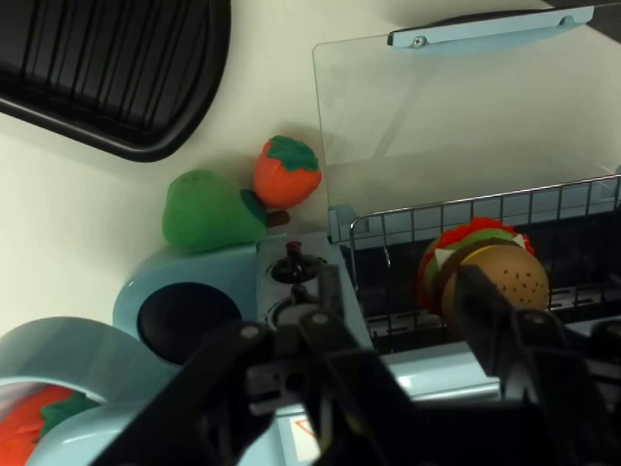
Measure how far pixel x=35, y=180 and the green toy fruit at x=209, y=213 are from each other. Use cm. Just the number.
15.7
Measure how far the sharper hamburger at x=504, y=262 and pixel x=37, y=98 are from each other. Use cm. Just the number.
34.4
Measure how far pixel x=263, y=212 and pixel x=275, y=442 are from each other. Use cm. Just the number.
18.7
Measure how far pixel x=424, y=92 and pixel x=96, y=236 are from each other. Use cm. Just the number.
29.9
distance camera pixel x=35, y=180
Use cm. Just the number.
38.4
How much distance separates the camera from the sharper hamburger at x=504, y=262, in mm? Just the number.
281
